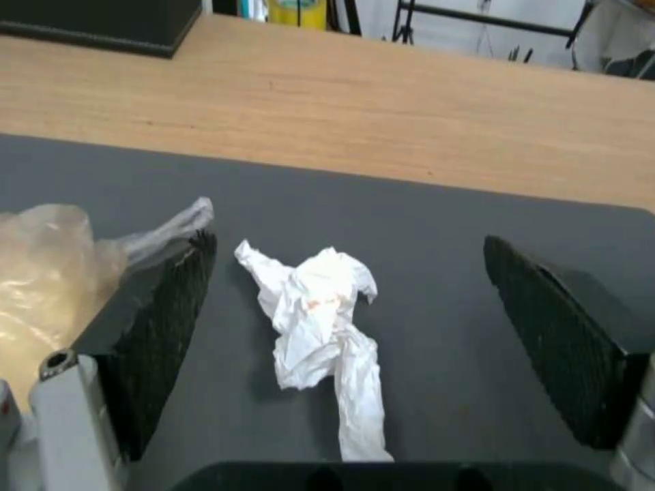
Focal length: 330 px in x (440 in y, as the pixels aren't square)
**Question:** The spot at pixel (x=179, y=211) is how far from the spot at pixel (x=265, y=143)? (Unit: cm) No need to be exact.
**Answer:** 8 centimeters

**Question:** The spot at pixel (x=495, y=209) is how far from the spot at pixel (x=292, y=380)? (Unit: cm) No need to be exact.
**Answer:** 19 centimeters

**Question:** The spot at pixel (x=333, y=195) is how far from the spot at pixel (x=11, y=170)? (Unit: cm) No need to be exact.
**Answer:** 21 centimeters

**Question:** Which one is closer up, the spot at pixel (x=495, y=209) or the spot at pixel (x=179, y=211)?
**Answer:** the spot at pixel (x=179, y=211)

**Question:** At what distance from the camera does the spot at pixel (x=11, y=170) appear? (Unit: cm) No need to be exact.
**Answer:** 21 centimeters

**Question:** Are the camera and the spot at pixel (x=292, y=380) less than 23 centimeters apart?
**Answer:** yep

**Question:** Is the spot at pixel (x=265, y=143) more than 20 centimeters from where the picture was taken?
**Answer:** yep

